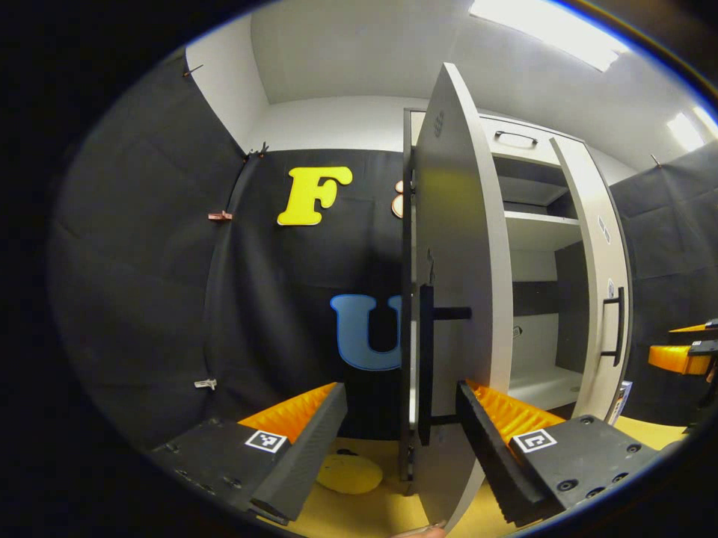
[INFO] nearer of the spot at x=289, y=246 and the spot at x=354, y=108: spot at x=289, y=246
[INFO] the spot at x=480, y=420 camera depth (cm): 8
[INFO] the spot at x=313, y=104 depth from viewpoint (cm): 145
[INFO] the spot at x=300, y=401 range from camera (cm): 11
[INFO] distance camera to the spot at x=382, y=276 (cm): 92
